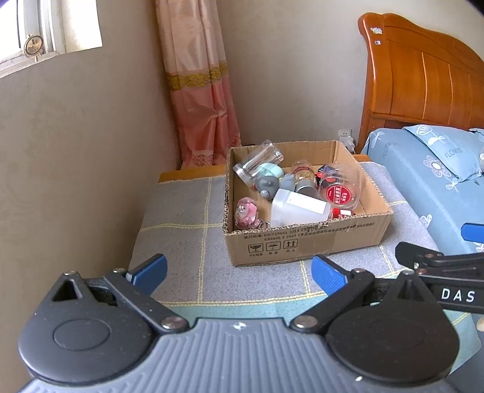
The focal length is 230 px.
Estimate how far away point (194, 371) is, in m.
0.040
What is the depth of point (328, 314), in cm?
6.2
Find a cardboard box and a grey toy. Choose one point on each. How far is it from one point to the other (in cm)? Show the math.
Cardboard box: pixel (363, 229), depth ≈ 28.7 cm
Grey toy: pixel (266, 184), depth ≈ 38.0 cm
Offset across the image ≈ 15.0 cm
Depth offset = 38.0 − 28.7 = 9.3 cm
Straight-line distance = √(offset across the image² + depth offset²) = √(15.0² + 9.3²) = 17.6 cm
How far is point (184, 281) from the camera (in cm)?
31.3
